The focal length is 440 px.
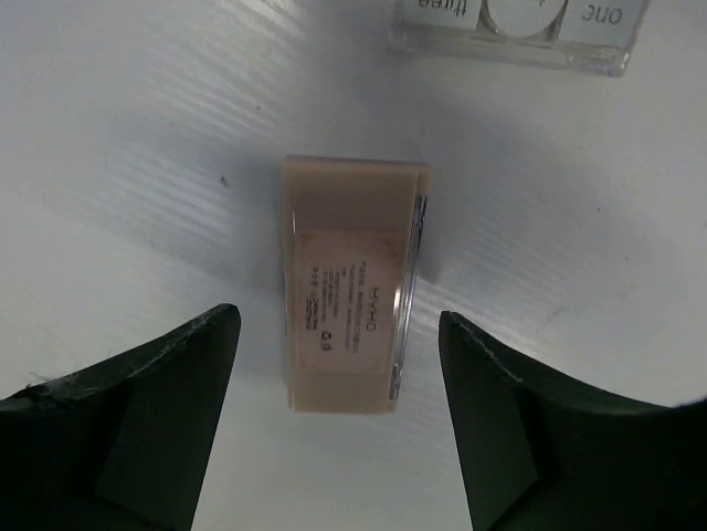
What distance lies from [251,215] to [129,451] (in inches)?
3.32

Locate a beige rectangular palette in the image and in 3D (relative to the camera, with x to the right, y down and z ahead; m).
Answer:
(350, 282), at (-0.001, 0.005, 0.151)

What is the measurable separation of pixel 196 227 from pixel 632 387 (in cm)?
19.2

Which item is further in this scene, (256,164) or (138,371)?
(256,164)

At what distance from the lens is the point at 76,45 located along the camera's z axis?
121 millimetres

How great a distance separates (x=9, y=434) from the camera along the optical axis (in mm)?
53

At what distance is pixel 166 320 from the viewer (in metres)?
0.17

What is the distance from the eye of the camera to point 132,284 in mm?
160

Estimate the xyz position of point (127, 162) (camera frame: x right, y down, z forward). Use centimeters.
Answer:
(-7.2, -3.4, 13.7)

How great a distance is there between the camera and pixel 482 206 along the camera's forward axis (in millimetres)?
145

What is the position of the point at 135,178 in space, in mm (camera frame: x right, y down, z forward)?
(-71, -29, 140)

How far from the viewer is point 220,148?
13.5 cm

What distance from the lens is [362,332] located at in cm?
16.1

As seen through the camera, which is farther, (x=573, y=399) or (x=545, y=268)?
(x=545, y=268)

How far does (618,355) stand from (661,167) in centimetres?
8.0

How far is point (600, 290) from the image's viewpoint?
0.534 feet

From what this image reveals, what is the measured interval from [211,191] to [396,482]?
0.17 meters

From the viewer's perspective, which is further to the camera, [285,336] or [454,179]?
[285,336]

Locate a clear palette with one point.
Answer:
(514, 28)
